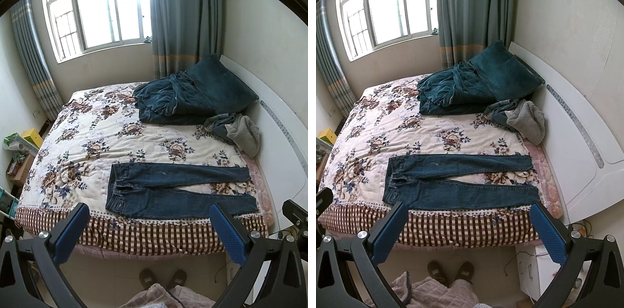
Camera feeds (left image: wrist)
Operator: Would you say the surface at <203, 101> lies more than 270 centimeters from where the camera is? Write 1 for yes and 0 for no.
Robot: 0
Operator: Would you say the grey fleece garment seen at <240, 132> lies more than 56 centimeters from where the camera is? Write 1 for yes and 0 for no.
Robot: 1
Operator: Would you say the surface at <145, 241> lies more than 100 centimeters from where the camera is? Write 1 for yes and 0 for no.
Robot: 0
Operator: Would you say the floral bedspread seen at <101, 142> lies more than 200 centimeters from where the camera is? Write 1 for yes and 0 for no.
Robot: 0
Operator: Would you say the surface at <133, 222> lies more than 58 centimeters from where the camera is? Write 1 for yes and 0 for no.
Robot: 1
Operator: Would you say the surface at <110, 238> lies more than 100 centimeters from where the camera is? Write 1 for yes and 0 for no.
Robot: 0
